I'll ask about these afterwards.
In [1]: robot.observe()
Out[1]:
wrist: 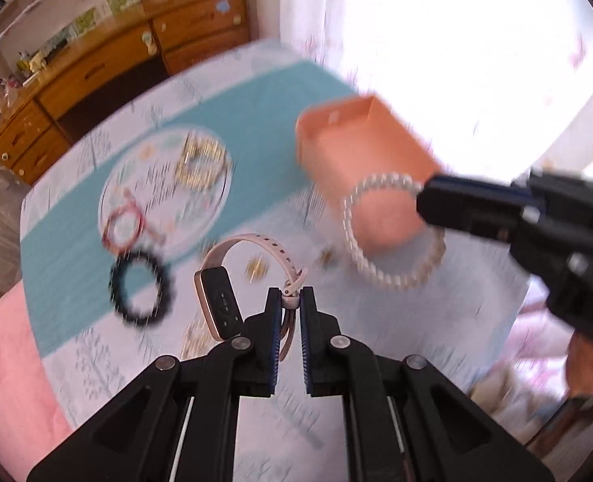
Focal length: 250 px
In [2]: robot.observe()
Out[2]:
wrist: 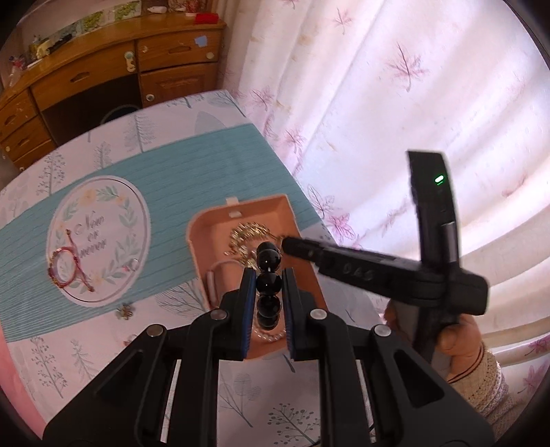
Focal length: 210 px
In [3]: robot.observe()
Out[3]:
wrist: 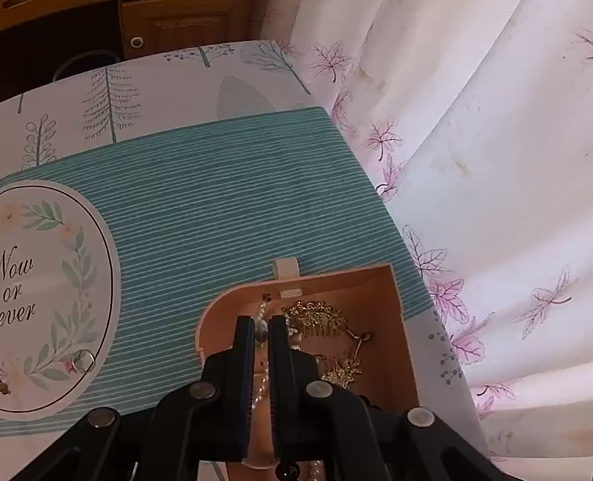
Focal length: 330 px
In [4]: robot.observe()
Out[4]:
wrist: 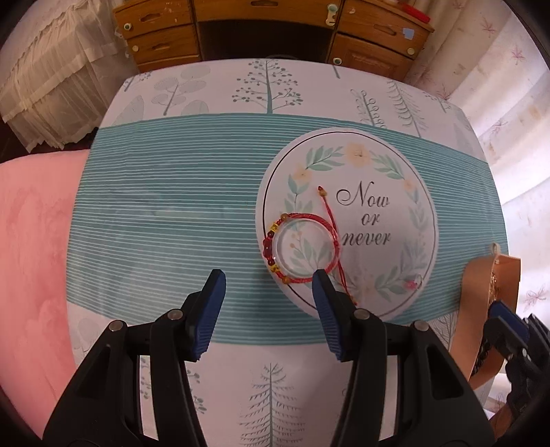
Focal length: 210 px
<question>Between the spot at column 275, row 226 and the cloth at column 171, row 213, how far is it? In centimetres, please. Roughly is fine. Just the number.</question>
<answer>10</answer>
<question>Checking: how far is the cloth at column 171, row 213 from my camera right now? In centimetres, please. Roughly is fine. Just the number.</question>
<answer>18</answer>
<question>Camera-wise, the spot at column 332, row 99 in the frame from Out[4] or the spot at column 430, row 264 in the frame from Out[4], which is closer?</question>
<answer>spot at column 430, row 264 in the frame from Out[4]</answer>
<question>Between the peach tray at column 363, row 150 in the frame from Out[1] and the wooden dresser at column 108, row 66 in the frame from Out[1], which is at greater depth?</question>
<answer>wooden dresser</answer>
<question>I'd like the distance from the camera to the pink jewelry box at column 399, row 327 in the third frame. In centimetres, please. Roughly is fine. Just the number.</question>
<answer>21</answer>
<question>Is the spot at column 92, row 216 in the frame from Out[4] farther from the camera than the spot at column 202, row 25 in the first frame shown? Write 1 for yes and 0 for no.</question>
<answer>0</answer>
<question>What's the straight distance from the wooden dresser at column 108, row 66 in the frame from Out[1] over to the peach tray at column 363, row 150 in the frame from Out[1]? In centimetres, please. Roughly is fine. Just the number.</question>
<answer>89</answer>
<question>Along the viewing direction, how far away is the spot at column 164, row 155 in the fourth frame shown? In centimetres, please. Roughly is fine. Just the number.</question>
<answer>20</answer>
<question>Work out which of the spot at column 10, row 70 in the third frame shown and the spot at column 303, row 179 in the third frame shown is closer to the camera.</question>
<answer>spot at column 303, row 179 in the third frame shown</answer>
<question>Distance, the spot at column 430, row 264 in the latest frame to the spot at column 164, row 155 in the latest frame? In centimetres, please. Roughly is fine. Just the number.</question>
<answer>31</answer>
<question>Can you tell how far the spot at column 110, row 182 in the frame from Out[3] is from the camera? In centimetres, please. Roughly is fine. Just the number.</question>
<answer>24</answer>
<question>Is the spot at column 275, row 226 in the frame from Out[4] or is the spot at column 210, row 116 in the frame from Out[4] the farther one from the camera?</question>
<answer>spot at column 210, row 116 in the frame from Out[4]</answer>
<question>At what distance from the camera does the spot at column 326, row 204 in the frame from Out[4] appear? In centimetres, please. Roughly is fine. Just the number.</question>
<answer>19</answer>
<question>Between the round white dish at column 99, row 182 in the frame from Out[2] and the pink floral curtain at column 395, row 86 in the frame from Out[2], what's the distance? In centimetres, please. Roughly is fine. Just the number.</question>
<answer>48</answer>
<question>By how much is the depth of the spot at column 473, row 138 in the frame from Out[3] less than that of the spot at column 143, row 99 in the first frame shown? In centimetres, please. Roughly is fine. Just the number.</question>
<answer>6</answer>
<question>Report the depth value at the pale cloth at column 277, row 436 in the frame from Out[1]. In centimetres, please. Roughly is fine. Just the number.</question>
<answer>18</answer>
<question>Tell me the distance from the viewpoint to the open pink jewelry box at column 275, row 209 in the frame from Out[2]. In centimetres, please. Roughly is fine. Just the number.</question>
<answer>31</answer>
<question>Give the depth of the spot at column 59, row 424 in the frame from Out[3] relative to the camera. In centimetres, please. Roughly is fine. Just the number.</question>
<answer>16</answer>
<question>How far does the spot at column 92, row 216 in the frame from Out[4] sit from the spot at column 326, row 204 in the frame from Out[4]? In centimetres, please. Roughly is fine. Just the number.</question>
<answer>25</answer>
